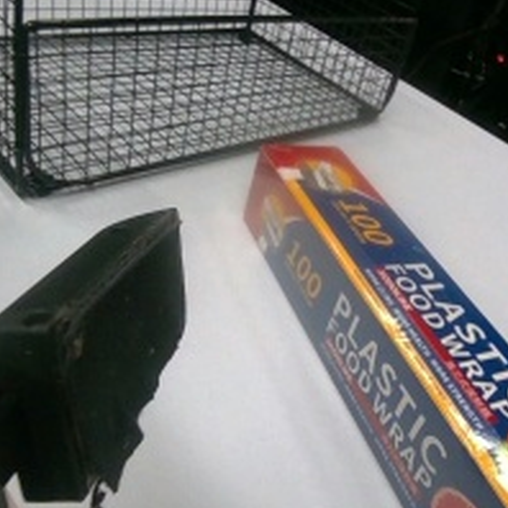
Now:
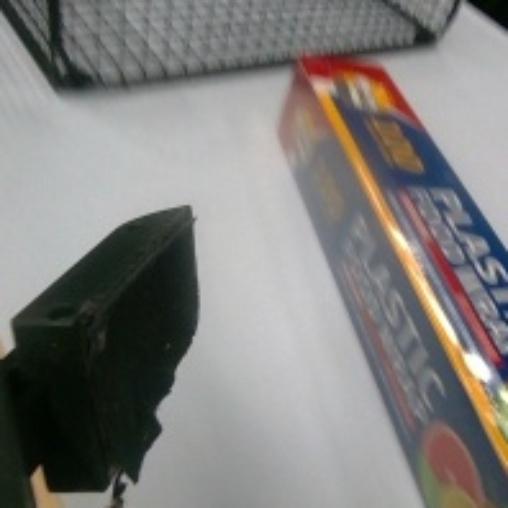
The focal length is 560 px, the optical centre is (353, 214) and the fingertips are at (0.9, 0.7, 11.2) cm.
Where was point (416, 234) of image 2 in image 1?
[397, 305]
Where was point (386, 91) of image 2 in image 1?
[347, 172]
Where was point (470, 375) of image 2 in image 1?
[468, 433]
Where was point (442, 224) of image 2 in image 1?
[420, 294]
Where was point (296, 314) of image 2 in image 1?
[286, 395]
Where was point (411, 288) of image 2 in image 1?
[400, 356]
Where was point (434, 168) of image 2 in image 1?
[403, 241]
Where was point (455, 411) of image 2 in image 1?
[458, 470]
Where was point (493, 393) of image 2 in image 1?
[492, 448]
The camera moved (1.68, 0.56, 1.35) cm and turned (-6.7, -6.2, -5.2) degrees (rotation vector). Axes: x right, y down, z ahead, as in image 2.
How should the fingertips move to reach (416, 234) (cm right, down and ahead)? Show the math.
Match in image 1: (397, 305)
Lens distortion: small
Without the rotation = (397, 305) rotated by (6.7, 6.2, 5.2) degrees = (452, 246)
Disparity in x = 452 - 416 = 36 px
Pixels from centre = 452 - 353 = 99 px
Depth = (focal length * move right - pixels from centre * move ahead) / disparity = (560 * 1.68 - 99 * 1.35) / 36 = (940.8 - 133.65) / 36 = 807.15 / 36 = 22.4 cm
Right of the camera = (x - centre x) * depth / focal length = (416 - 353) * 22.4 / 560 = 2.5 cm
Down from the camera = (y - centre y) * depth / focal length = (234 - 214) * 22.4 / 560 = 0.8 cm
Offset = (right, down, depth) - fingertips = (2.5, 0.8, 22.4) - (0.9, 0.7, 11.2) = (1.6, 0.1, 11.2) cm
Is that point where the fingertips would close? no
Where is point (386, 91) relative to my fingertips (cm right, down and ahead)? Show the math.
Match in image 1: (347, 172)
Lens distortion: small
Without the rotation = (347, 172) rotated by (6.7, 6.2, 5.2) degrees = (415, 107)
Disparity in x = 415 - 386 = 29 px
Pixels from centre = 415 - 353 = 62 px
Depth = (focal length * move right - pixels from centre * move ahead) / disparity = (560 * 1.68 - 62 * 1.35) / 29 = (940.8 - 83.7) / 29 = 857.1 / 29 = 29.6 cm
Right of the camera = (x - centre x) * depth / focal length = (386 - 353) * 29.6 / 560 = 1.7 cm
Down from the camera = (y - centre y) * depth / focal length = (91 - 214) * 29.6 / 560 = -6.5 cm
Offset = (right, down, depth) - fingertips = (1.7, -6.5, 29.6) - (0.9, 0.7, 11.2) = (0.8, -7.2, 18.4) cm
Is that point where the fingertips would close? no
